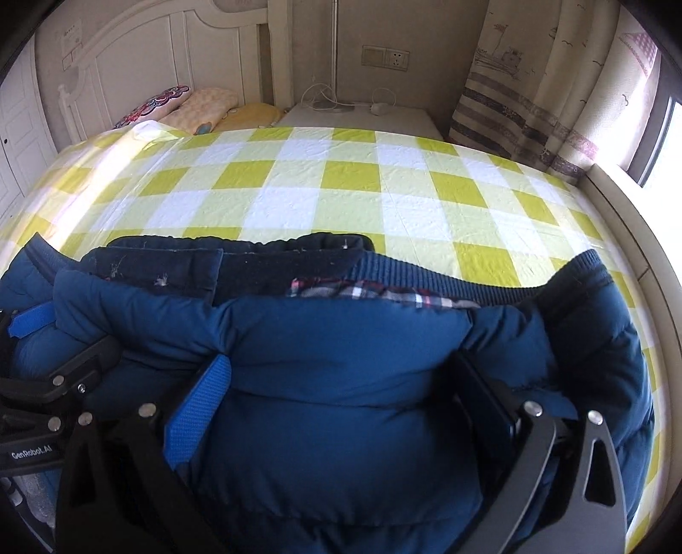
Estimate how far the point at (416, 402) lies from the point at (176, 371) in the physical scene. 11.7 cm.
Estimate how far the point at (306, 66) lies from the point at (386, 469) in the physical scene. 113.5 cm.
Estimate how far the point at (302, 87) lies from the point at (375, 234) in the physical scene. 97.4 cm.
Is the camera more than 5.5 cm away from the point at (416, 402)? Yes or no? Yes.
Work out which of the point at (215, 92) and the point at (386, 469) is closer to the camera. The point at (386, 469).
Checking: how far is the point at (306, 66) from my camera right now? 75.0 cm.
